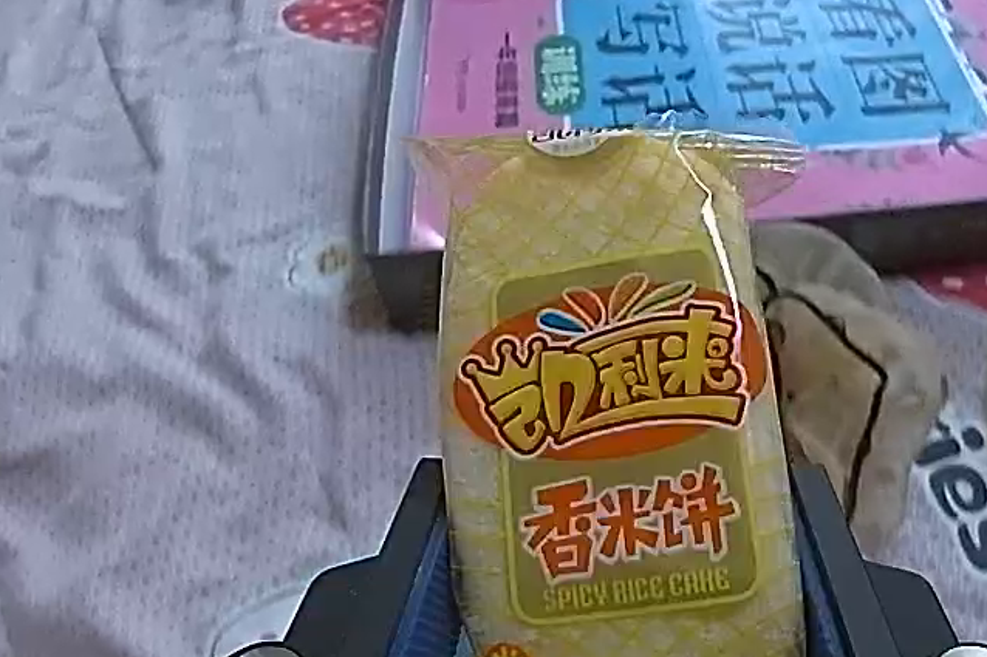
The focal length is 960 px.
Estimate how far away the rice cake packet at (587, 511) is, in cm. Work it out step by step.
Actual span ~ 3.8 cm
Opposite edges: (450, 516), (791, 506)
Span in pixels = sqrt((791 - 450)**2 + (516 - 506)**2) = 341 px
Depth = focal length * actual span / span in pixels = 960 * 3.8 / 341 = 10.7 cm
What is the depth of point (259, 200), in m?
0.347
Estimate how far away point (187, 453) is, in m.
0.269
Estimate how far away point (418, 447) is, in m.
0.278
